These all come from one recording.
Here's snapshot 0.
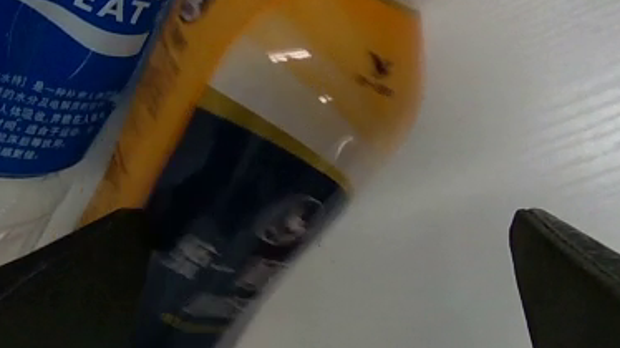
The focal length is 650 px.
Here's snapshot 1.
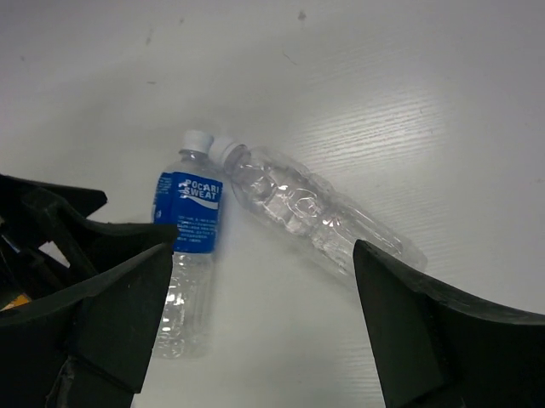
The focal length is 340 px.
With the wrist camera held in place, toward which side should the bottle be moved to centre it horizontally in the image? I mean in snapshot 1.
right

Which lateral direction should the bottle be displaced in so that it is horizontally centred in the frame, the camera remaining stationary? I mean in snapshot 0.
right

